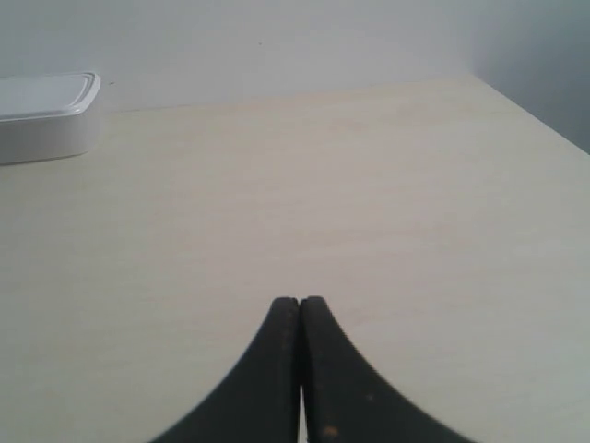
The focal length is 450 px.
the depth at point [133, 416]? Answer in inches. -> 11.2
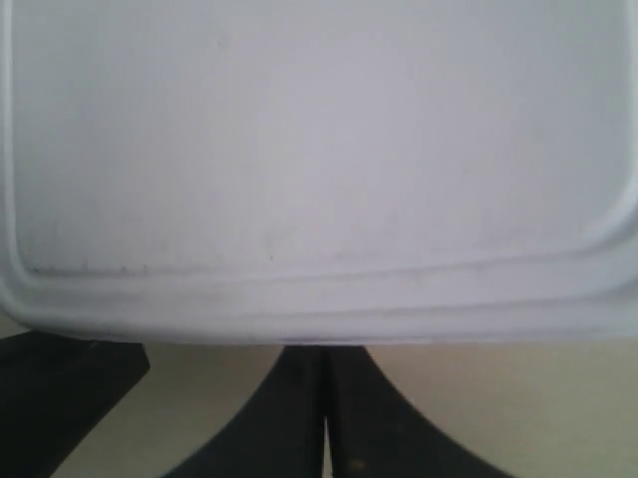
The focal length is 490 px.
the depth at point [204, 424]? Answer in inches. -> 8.0
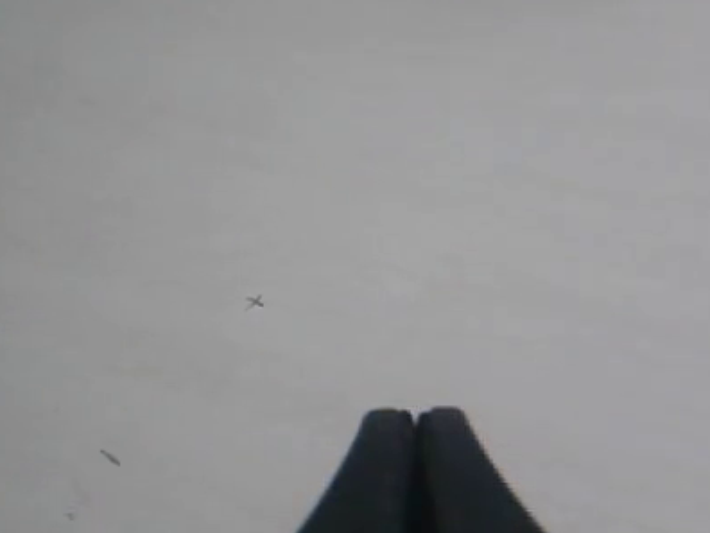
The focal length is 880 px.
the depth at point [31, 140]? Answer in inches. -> 23.1
